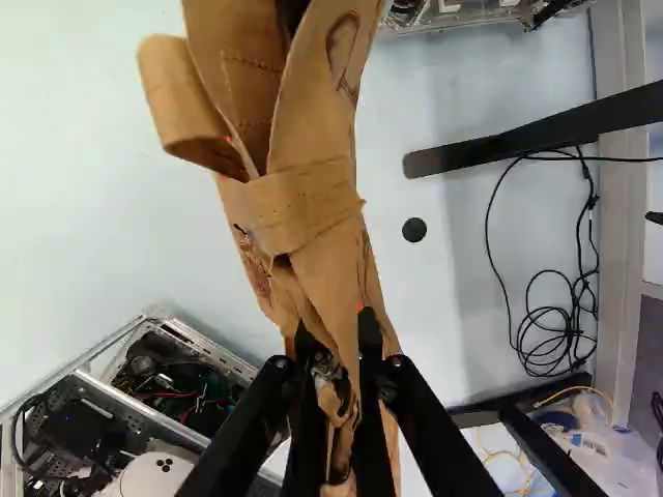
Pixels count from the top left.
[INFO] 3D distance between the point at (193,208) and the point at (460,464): 28.7 inches
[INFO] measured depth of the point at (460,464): 3.2 inches
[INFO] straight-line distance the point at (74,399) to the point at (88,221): 17.9 inches
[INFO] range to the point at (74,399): 15.0 inches
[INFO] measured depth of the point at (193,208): 25.3 inches
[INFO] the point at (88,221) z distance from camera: 24.4 inches
